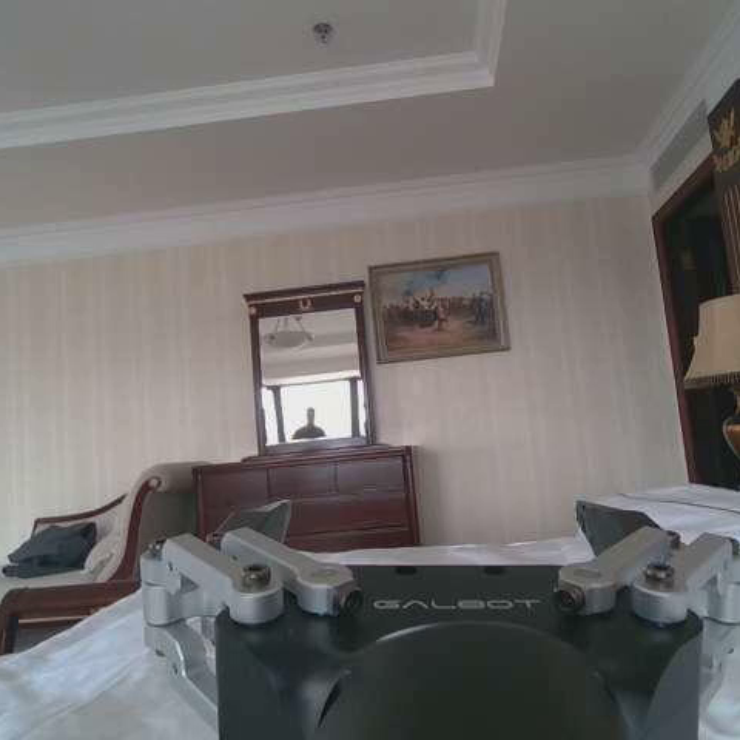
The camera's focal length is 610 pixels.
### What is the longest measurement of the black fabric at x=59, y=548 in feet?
1.5

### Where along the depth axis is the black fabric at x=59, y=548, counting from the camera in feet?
10.2

